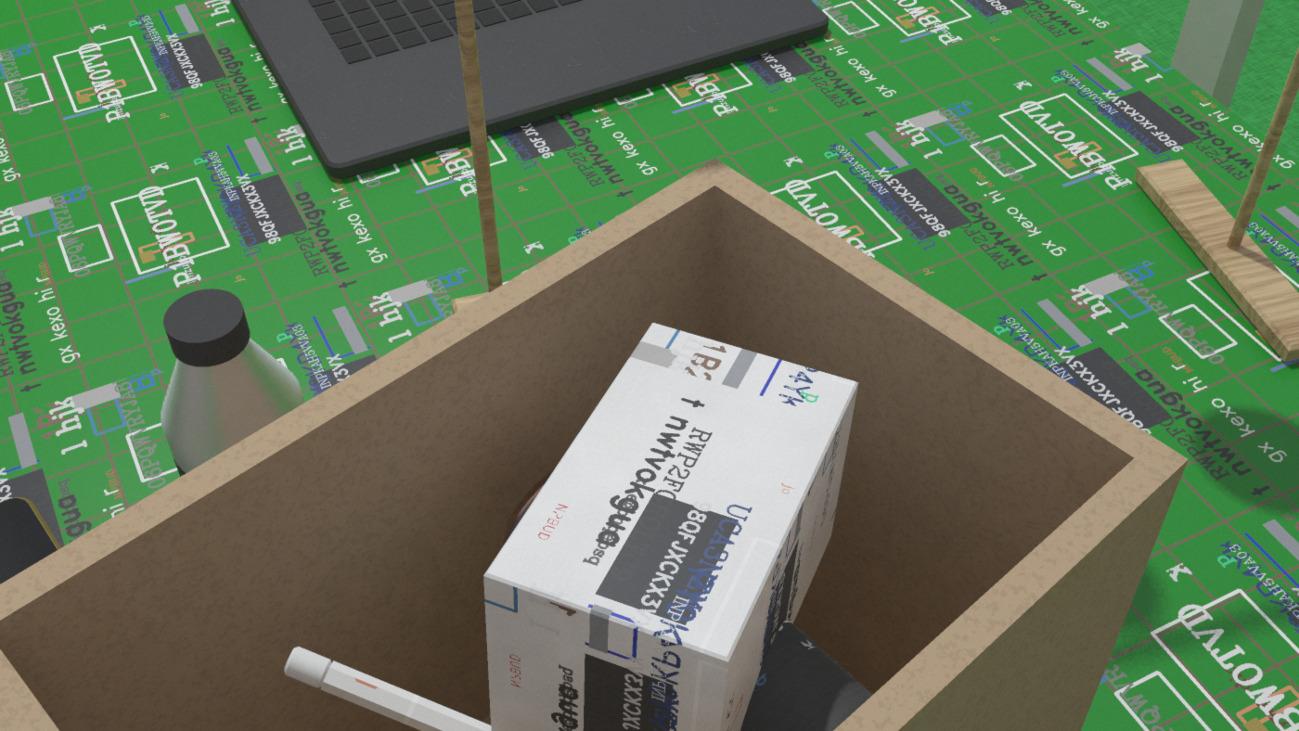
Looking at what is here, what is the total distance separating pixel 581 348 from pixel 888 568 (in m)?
0.152

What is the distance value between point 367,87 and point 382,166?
0.071 metres

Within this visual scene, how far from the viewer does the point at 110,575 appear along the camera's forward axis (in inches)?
16.40

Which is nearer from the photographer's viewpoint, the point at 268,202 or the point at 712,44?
the point at 268,202

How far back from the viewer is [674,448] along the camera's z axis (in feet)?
1.438

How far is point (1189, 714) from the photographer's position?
621mm

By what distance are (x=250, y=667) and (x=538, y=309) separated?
0.153 meters

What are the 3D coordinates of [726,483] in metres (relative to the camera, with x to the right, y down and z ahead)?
(0.023, 0.035, 0.428)

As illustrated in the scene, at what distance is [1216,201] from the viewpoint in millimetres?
841

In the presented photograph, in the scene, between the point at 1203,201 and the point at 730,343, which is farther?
the point at 1203,201

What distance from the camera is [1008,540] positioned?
50.0 centimetres

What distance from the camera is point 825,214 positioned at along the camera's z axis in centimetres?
85.4

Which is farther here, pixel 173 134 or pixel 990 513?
pixel 173 134

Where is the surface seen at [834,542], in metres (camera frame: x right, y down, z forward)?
(0.075, 0.071, 0.587)

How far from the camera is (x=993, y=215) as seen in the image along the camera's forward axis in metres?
0.852

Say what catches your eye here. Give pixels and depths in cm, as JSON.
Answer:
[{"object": "box", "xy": [668, 543], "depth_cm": 40.9}]

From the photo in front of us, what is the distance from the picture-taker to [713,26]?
0.972m

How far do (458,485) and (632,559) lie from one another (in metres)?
0.127
